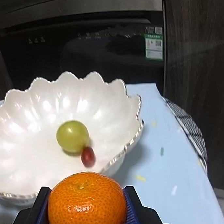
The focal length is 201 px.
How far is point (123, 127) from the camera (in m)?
0.307
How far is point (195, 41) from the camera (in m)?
0.367
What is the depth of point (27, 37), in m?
0.576
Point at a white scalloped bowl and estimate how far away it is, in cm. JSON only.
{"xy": [6, 142], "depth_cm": 35.3}
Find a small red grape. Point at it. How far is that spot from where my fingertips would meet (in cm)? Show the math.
Where the fingertips would meet: at (88, 194), depth ≈ 12.9 cm
Small red grape: at (88, 156), depth ≈ 28.6 cm
Ahead = object depth - fingertip depth = 28.6 - 12.9 = 15.7 cm
Right of the fingertips ≈ 0.1 cm
Down from the fingertips ≈ -1.2 cm
Distance = √(ahead² + right² + down²) = √(15.7² + 0.1² + (-1.2)²) = 15.7 cm
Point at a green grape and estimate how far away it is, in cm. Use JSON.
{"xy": [72, 136], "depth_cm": 29.0}
